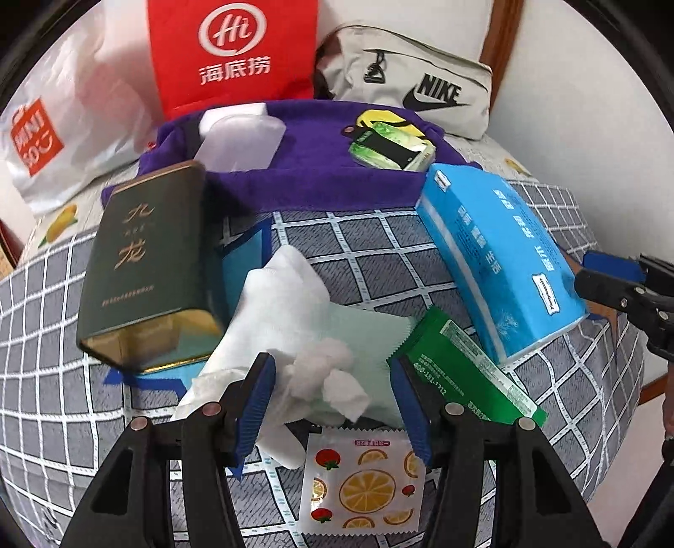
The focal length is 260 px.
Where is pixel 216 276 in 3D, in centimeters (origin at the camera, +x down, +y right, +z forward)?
(-0.9, -6.4, 13.4)

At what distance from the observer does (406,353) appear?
0.142 m

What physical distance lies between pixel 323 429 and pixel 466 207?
0.535 feet

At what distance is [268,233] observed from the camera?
0.187m

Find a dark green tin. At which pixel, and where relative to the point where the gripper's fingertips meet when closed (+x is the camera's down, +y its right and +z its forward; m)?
(147, 261), offset (-0.049, -0.085, -0.033)

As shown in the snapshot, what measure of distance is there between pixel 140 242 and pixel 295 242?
0.108m

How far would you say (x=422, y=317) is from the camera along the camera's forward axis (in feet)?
0.510

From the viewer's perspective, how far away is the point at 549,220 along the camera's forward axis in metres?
0.261

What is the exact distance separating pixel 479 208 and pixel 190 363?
21.4cm

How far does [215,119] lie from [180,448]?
1.032 ft

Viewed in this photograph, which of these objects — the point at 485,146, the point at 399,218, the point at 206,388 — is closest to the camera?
the point at 206,388

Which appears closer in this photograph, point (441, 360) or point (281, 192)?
point (441, 360)

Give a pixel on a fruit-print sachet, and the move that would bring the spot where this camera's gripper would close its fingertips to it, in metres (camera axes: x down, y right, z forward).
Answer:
[362, 484], offset (0.061, 0.015, -0.028)

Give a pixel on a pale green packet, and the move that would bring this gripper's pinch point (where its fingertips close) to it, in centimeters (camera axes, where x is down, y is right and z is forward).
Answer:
(371,332), offset (-1.1, 2.3, 1.9)

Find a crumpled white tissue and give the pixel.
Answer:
[319, 366]

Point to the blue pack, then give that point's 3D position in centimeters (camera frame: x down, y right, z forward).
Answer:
(501, 257), at (-2.1, 10.2, 13.2)

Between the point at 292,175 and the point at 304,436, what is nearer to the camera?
the point at 304,436

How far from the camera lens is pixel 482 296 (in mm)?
153

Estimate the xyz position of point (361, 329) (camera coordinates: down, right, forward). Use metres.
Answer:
(0.021, 0.017, 0.150)

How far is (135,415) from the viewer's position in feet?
0.354

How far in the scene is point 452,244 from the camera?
0.178 m

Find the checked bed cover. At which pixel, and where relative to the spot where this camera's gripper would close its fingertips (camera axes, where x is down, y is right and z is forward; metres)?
(371,249), offset (-0.067, 0.029, 0.061)

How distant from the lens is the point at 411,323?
159 mm
